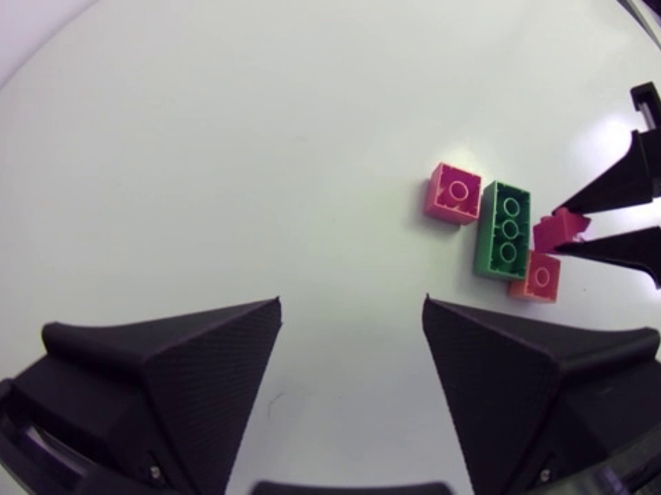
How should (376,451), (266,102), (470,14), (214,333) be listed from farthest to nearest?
(470,14) → (266,102) → (376,451) → (214,333)

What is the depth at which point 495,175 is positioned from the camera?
211 millimetres

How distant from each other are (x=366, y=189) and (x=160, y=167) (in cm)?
15.4

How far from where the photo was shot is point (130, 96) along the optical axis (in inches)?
8.51

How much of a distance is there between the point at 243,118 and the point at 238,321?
0.174m

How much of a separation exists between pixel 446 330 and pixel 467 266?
12.5cm

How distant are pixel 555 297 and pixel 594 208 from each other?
68 mm

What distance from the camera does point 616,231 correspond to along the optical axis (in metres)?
0.208

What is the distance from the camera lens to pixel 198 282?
0.629 ft

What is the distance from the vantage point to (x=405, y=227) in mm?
202

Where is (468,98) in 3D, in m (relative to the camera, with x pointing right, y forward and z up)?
(0.116, 0.224, 0.125)

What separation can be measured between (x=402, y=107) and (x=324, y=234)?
0.116 metres

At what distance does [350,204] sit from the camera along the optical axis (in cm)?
20.4

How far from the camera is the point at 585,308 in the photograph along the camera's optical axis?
0.195 metres

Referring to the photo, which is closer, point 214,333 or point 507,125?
point 214,333

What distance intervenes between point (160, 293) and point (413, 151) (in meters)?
0.204

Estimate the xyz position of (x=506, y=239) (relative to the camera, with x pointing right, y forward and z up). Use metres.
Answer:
(0.116, 0.184, 0.003)

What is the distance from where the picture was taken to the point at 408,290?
19.5cm

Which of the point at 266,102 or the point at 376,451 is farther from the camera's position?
the point at 266,102

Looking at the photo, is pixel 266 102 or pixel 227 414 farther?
pixel 266 102

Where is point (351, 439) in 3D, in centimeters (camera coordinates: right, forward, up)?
(1.2, 17.7, -12.6)

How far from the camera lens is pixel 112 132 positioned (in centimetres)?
20.9

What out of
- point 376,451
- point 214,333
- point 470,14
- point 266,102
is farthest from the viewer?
point 470,14
